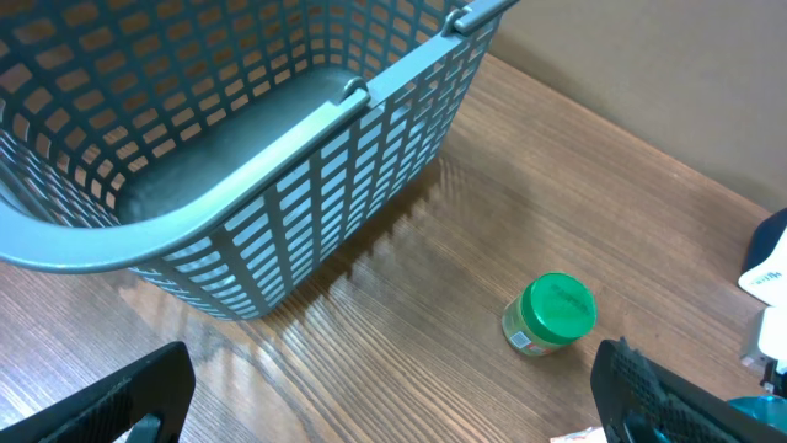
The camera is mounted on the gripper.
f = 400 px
| depth reading for the jar at pixel <550, 314> (mm) | 373 |
| lateral correction for the jar at pixel <550, 314> | right |
